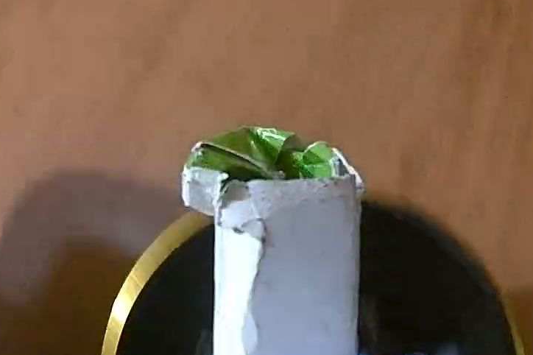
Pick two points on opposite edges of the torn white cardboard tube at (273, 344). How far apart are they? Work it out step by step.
True span ≈ 3.5 cm
Edge pixels: (212, 351), (357, 336)
Span in the image = √((357 - 212)² + (351 - 336)²) = 146 px
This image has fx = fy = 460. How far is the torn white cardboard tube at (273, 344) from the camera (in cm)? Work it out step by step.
Depth = focal length × true span / span in the image = 460 × 3.5 / 146 = 11.0 cm
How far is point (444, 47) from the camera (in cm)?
53.5
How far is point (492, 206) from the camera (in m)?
0.472
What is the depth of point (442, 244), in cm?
19.6
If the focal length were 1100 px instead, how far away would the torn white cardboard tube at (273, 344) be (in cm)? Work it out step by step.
Depth = focal length × true span / span in the image = 1100 × 3.5 / 146 = 26.4 cm
